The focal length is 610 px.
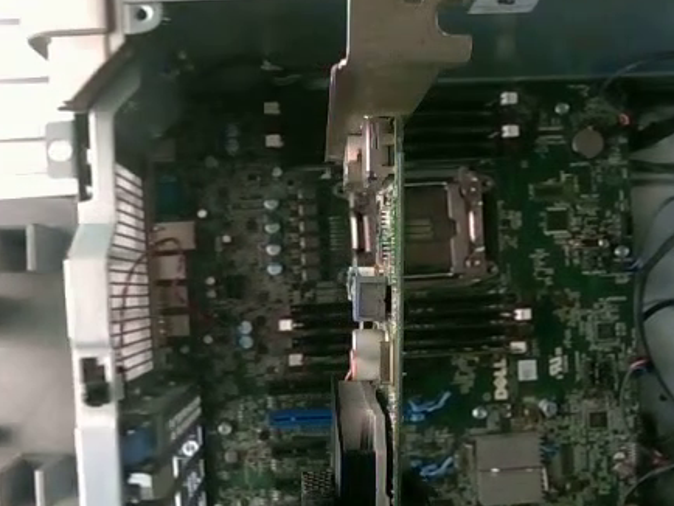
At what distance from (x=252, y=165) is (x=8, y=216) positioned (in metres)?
0.167

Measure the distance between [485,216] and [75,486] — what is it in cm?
32.5

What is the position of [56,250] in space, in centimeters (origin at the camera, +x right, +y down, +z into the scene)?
(-18.2, -0.1, 39.8)

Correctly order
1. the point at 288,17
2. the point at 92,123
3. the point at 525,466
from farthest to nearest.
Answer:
the point at 525,466 → the point at 288,17 → the point at 92,123

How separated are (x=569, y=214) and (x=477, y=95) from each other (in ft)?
0.320

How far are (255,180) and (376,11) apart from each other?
0.925 ft

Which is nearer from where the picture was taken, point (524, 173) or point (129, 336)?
point (129, 336)

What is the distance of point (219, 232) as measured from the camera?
0.394 meters

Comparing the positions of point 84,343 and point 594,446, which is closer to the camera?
point 84,343

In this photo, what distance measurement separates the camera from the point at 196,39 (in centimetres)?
31.1

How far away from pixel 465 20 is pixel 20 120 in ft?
0.967

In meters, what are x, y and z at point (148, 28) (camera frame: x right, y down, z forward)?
(-0.075, -0.089, 0.251)

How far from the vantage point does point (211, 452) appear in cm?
38.7

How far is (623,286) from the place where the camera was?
400mm

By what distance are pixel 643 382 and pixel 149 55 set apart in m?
0.361

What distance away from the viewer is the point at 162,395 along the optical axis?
1.038 ft

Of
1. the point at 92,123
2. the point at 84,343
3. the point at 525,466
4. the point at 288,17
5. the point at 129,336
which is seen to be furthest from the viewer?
the point at 525,466

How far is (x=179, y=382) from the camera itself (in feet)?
1.169

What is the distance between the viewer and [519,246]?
39.9 cm

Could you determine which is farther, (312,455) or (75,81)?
(312,455)

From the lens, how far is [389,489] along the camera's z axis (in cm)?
12.7

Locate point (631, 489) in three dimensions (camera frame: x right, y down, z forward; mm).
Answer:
(192, 154, 384)

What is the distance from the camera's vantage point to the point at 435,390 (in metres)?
0.391
